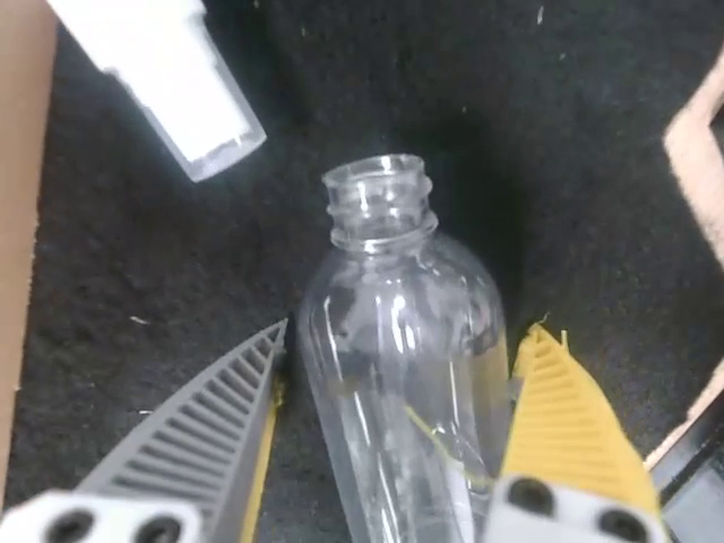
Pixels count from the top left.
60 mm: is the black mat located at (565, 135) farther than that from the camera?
yes
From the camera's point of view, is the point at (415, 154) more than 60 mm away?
yes
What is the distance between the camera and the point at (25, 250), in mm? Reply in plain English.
Relative to the camera, the point at (25, 250) sits at a depth of 130 mm.
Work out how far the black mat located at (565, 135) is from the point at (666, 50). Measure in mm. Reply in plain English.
Measured in 3D, the distance from the black mat located at (565, 135) to the point at (666, 50) is 27 mm.
